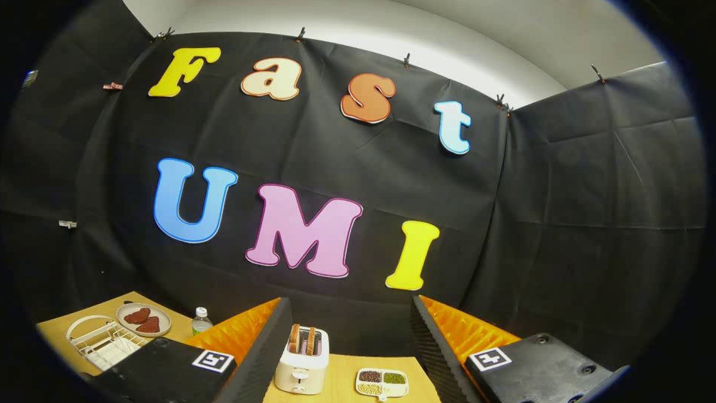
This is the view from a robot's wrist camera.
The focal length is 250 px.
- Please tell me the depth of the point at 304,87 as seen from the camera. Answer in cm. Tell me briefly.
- Somewhere near 78.8 centimetres.
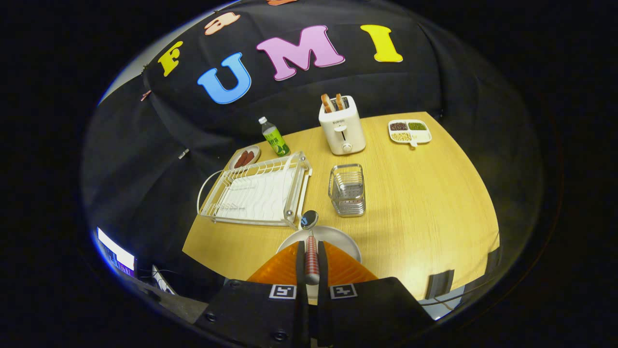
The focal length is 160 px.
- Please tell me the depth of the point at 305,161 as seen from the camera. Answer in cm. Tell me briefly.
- Somewhere near 47.5 centimetres.
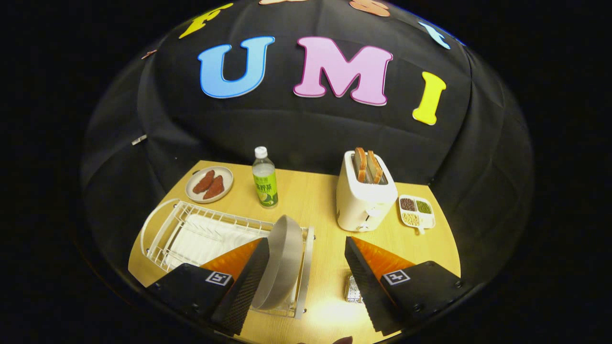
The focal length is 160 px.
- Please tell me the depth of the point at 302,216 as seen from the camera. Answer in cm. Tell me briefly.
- Somewhere near 43.0 centimetres.
